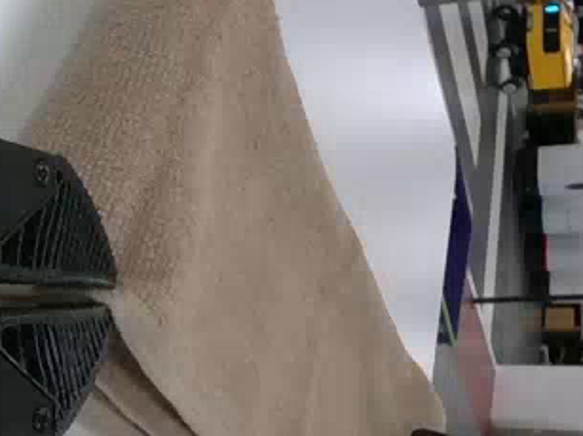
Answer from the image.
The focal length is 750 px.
Q1. Which is farther away in this picture, the point at (540, 243) or the point at (395, 114)? Reply in plain English.
A1. My answer is the point at (540, 243).

Q2. I need the actual distance from the point at (540, 243) to the point at (561, 234), not the on-screen one. Reply in plain English.
A2. They're about 0.29m apart.

Q3. From where the camera sits, does the point at (561, 234) lie nearer than the point at (367, 203)? (Y/N)
A3. N

Q4. Which is nearer to us in this shot, the point at (498, 285) or the point at (559, 239)? Reply in plain English.
A4. Going with the point at (498, 285).

Q5. Distance of the point at (528, 120) from the lens? Reply in plain English.
A5. Roughly 8.89m.

Q6. Now find how far the point at (528, 120) is from the point at (498, 285). Reply in plain English.
A6. It comes to 2.64m.

Q7. So how far is the point at (367, 203) from the point at (395, 114)? Reply in plain English.
A7. Close to 0.11m.

